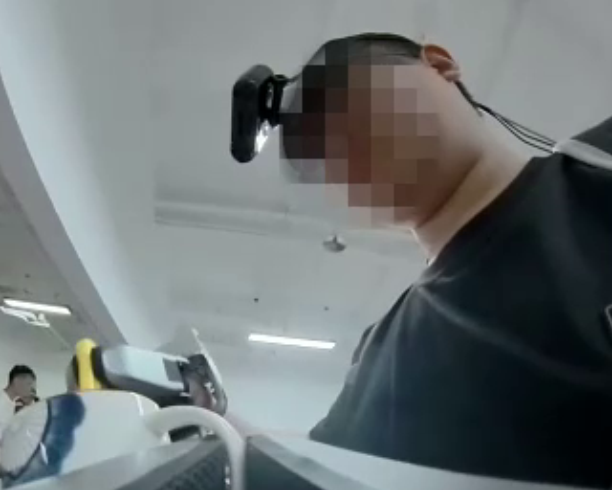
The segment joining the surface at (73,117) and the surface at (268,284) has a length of 2.97 meters.
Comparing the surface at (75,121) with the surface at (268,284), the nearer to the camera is the surface at (75,121).
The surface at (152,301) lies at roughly 2.94 meters from the camera.
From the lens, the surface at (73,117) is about 1.16 meters away.
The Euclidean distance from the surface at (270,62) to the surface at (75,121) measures 1.38 meters.
